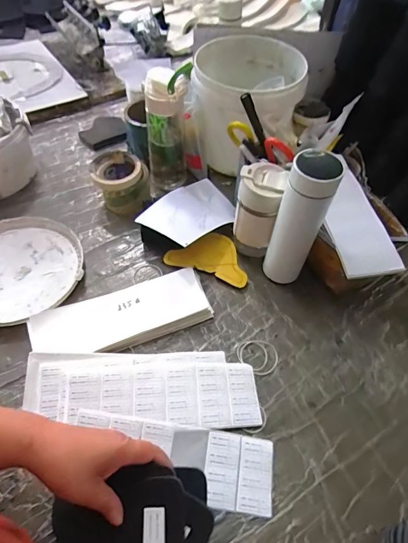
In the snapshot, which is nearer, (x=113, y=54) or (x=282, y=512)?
(x=282, y=512)

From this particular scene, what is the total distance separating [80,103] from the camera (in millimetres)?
901

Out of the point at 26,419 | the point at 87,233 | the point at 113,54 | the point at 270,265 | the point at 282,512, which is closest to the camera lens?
the point at 26,419

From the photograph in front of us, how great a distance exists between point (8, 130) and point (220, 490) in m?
0.674

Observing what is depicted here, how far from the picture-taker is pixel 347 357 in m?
0.539

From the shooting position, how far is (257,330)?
0.561 meters

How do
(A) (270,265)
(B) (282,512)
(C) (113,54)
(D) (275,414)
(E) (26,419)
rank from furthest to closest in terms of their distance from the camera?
1. (C) (113,54)
2. (A) (270,265)
3. (D) (275,414)
4. (B) (282,512)
5. (E) (26,419)

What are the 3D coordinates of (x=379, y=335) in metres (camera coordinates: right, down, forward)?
(0.276, 0.101, 0.562)

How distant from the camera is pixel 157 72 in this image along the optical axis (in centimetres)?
58.5

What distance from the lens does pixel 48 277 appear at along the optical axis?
23.45 inches

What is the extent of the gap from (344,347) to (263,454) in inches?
8.08

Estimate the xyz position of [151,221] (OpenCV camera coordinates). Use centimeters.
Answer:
(-8.8, -8.4, 60.0)

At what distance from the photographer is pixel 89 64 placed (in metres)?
0.994

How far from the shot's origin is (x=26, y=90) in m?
0.878

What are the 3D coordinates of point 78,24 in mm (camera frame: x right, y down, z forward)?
(-340, -669, 968)

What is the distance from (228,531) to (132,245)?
0.448 metres

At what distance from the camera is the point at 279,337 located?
0.556 meters

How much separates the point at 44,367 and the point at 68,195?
370 millimetres

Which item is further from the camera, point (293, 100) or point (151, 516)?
point (293, 100)

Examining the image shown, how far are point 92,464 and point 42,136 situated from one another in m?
0.736

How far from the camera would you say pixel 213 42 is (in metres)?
0.698

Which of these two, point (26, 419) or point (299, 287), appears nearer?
point (26, 419)

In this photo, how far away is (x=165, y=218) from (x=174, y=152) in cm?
15.5
